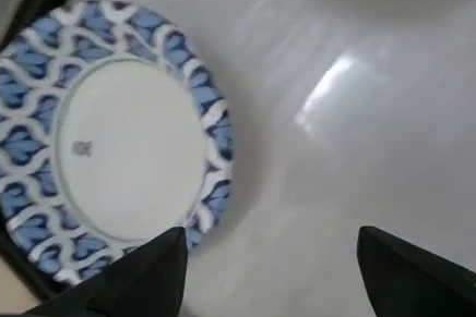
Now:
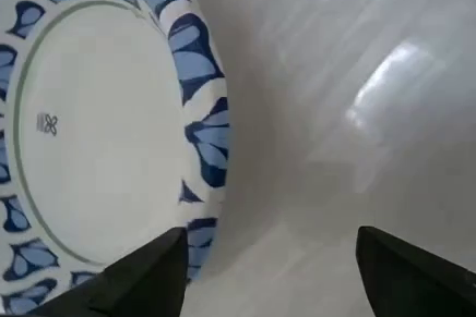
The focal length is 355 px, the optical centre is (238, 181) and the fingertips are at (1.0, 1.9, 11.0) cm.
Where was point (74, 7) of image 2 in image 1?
[102, 64]
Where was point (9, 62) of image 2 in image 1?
[52, 106]
